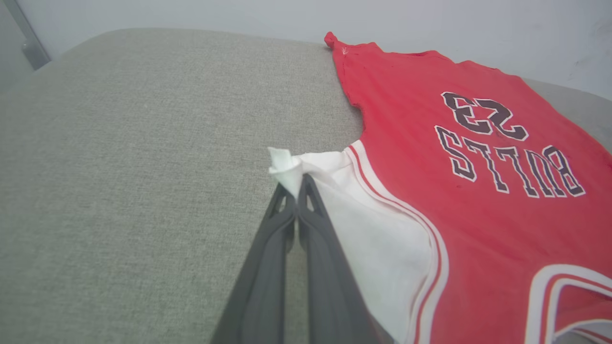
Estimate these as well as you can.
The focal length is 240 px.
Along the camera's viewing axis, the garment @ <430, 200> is one hundred ninety-one millimetres out.
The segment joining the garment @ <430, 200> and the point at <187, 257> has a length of one hundred eighty-seven millimetres.
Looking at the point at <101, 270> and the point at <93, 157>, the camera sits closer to the point at <101, 270>.
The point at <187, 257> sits one hundred fifty millimetres from the camera.
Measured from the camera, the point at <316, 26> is five hundred forty-four millimetres away.
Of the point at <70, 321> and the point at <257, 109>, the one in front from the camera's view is the point at <70, 321>.
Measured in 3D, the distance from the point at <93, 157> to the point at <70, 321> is one hundred twenty-one millimetres.
